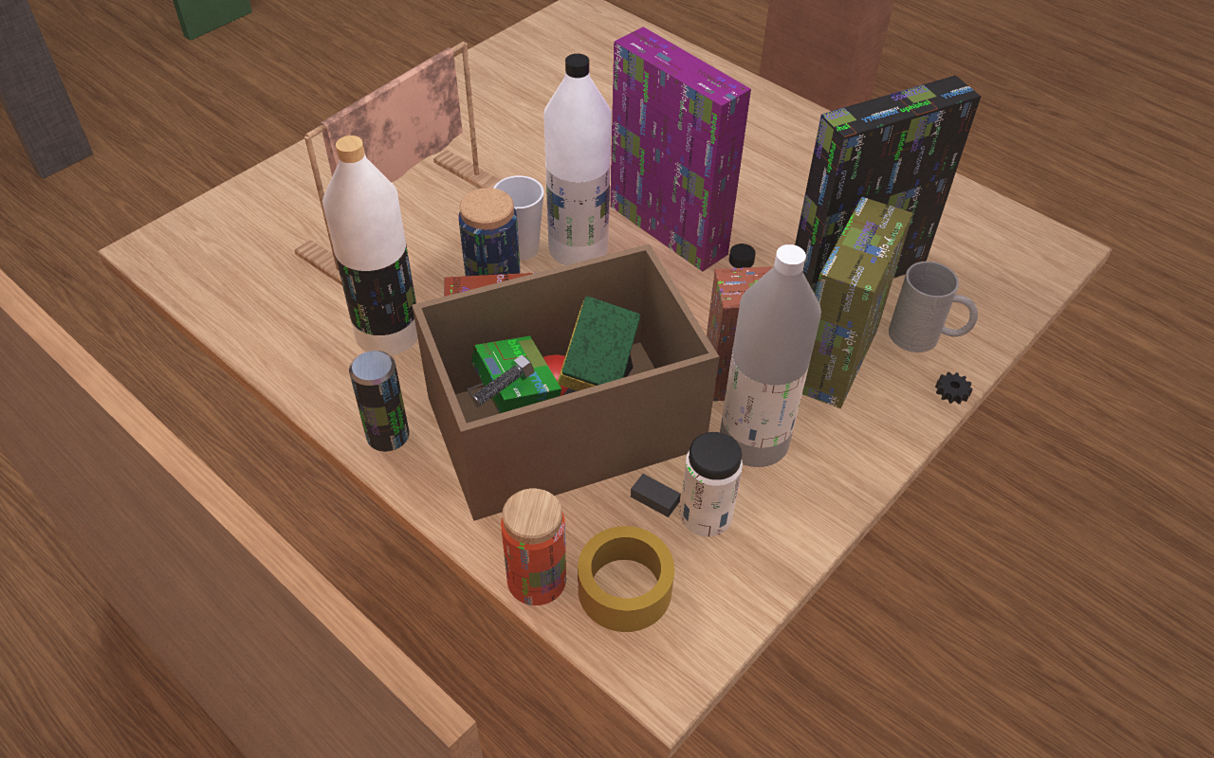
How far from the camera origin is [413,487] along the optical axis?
49.86 inches

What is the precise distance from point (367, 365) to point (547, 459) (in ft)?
0.767

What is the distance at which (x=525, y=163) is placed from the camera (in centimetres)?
167.6

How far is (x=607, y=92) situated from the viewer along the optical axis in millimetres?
1806

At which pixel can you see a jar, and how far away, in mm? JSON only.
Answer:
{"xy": [488, 233], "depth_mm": 1374}

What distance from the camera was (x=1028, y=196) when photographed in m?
2.758

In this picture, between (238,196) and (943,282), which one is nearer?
(943,282)

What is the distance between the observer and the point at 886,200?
4.515ft

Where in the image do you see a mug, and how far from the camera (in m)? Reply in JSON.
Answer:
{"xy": [925, 311], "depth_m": 1.365}

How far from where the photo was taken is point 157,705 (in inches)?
71.75

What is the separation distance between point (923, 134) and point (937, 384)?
12.60 inches

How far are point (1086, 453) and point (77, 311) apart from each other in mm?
2255

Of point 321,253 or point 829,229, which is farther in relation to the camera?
point 321,253

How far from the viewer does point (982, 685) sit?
6.136ft

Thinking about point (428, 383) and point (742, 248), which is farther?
point (742, 248)

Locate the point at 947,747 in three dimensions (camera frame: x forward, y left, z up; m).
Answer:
(1.797, -0.578, -0.626)

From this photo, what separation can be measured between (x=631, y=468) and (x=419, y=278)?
44.6 centimetres

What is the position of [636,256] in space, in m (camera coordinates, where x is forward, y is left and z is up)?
(1.298, -0.037, 0.151)

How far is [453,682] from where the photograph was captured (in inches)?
73.15
